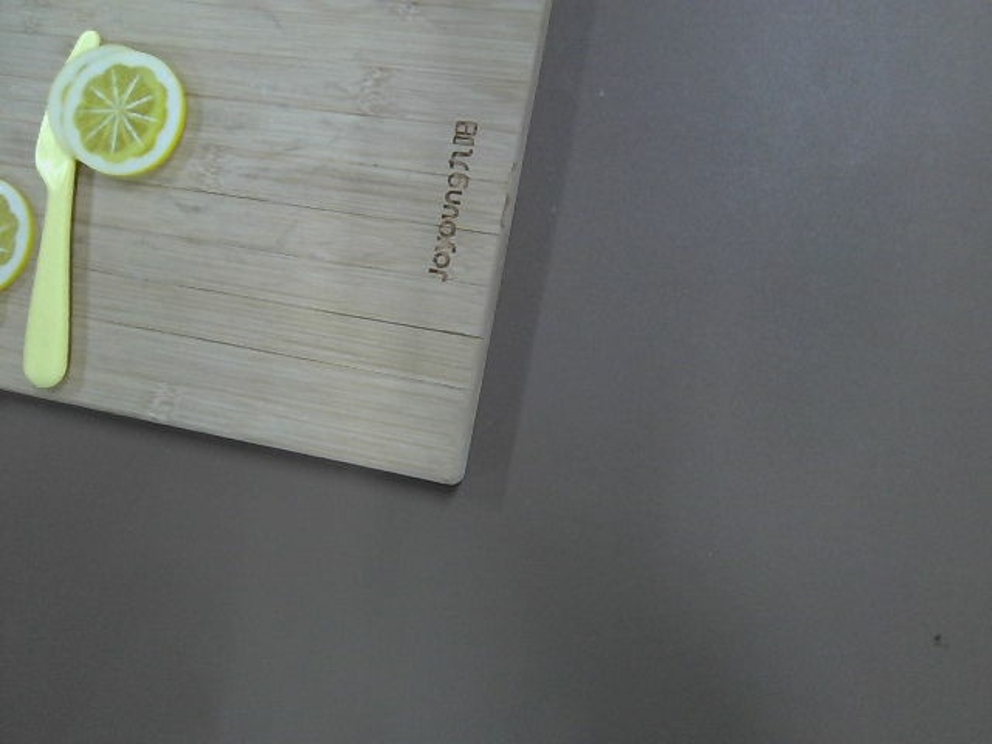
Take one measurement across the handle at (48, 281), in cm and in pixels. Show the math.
True span ≈ 9.5 cm
Endpoints: (45, 386), (51, 188)
Apparent span = sqrt((51 - 45)^2 + (386 - 188)^2) = 198 px
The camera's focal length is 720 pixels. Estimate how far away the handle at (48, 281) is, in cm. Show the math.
Depth = focal length * true span / apparent span = 720 * 9.5 / 198 = 34.5 cm
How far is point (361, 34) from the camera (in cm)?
32.2
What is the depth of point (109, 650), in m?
0.344
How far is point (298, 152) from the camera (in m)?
0.325
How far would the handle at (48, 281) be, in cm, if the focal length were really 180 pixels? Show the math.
Depth = focal length * true span / apparent span = 180 * 9.5 / 198 = 8.6 cm
